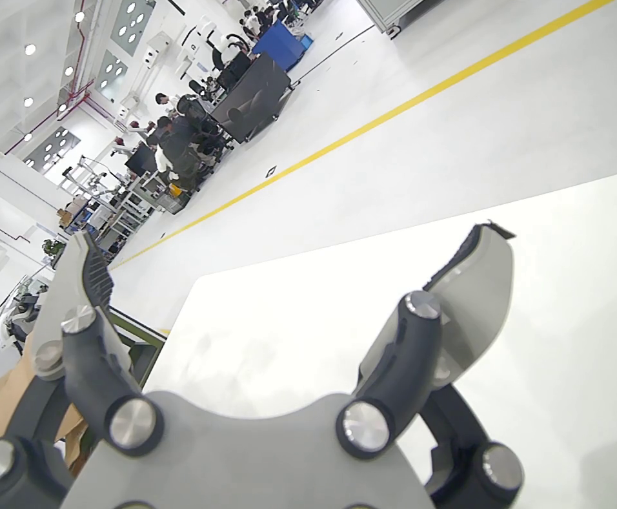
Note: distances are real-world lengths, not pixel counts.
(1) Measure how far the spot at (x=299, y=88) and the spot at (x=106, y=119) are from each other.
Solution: ~5.56 m
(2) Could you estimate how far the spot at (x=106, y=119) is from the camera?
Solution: ~6.25 m
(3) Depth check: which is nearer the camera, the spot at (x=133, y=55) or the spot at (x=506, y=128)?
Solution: The spot at (x=506, y=128)
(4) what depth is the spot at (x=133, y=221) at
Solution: ~5.11 m
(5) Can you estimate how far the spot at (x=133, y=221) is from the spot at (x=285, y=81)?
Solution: ~3.80 m
